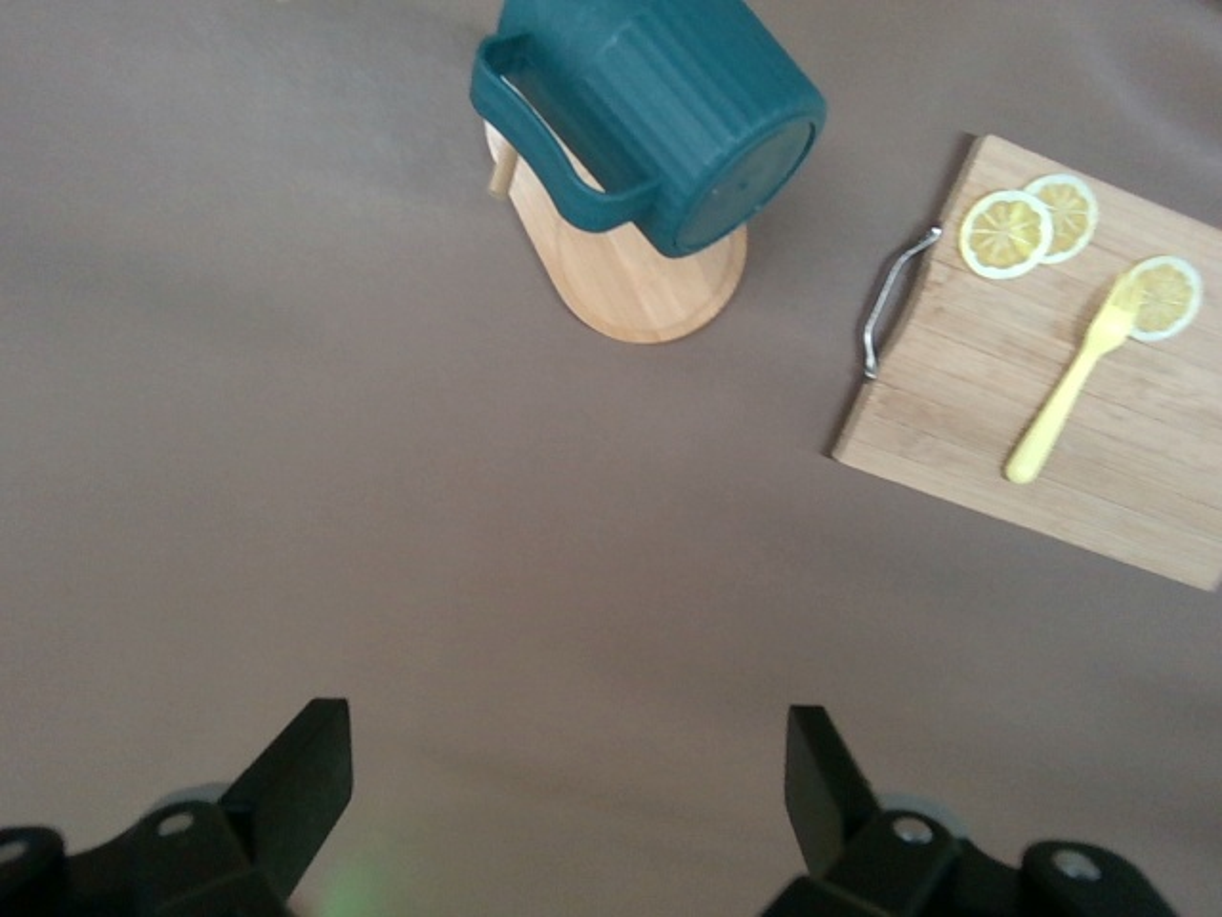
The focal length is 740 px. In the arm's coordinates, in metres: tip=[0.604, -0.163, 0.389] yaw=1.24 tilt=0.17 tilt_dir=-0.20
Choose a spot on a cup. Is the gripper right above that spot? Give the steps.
Cup: pixel (671, 106)
Going straight down, the gripper lands at: (590, 415)
Error right in the picture ≈ 0.032 m
Error up in the picture ≈ 0.153 m
Picture right, in the arm's axes = (cos(yaw), sin(yaw)) = (cos(1.24), sin(1.24)) = (0.325, 0.946)
Picture up, in the arm's axes = (-sin(yaw), cos(yaw)) = (-0.946, 0.325)
Move = error right × picture right + error up × picture up = 0.032 × (0.325, 0.946) + 0.153 × (-0.946, 0.325) = (-0.134, 0.080) m
Target = tip + move = (0.604, -0.163) + (-0.134, 0.080) = (0.470, -0.083) m
Distance to move = √((-0.134)² + 0.080²) = 0.156 m
Lined up (within 0.02 m)? 0.156 ≥ 0.02, so no
